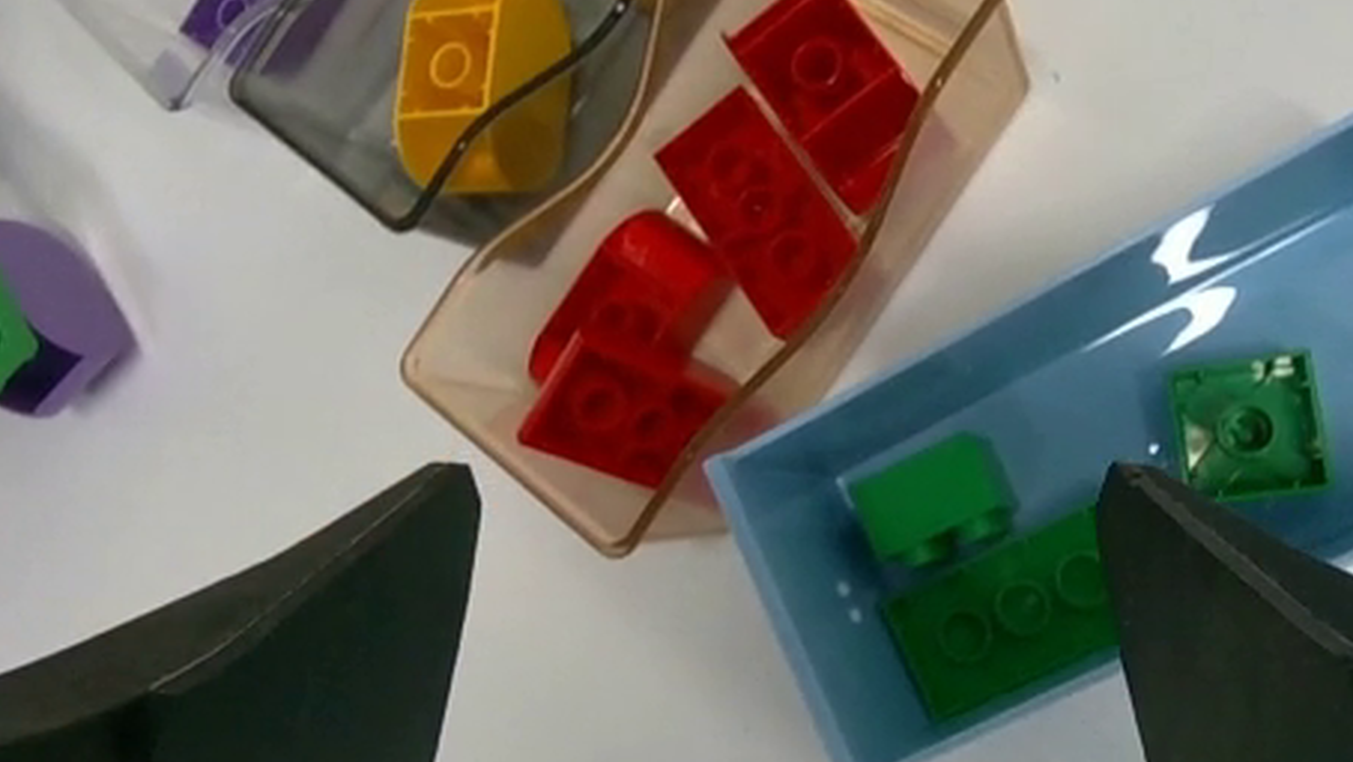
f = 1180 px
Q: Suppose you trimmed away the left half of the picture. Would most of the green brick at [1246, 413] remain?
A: yes
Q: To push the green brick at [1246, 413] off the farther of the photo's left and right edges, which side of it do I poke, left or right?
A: right
